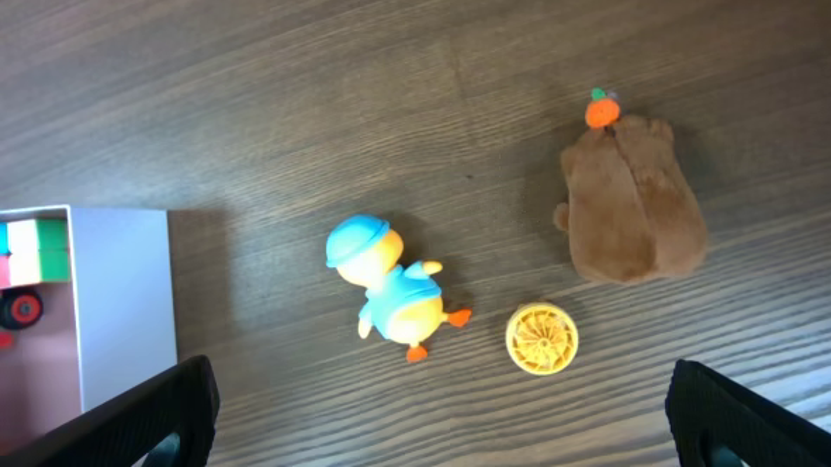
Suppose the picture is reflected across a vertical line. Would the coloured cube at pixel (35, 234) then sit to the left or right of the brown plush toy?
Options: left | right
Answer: right
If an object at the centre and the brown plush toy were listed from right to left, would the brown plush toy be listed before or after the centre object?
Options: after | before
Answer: before
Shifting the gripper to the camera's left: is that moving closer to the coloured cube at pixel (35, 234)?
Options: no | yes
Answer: yes
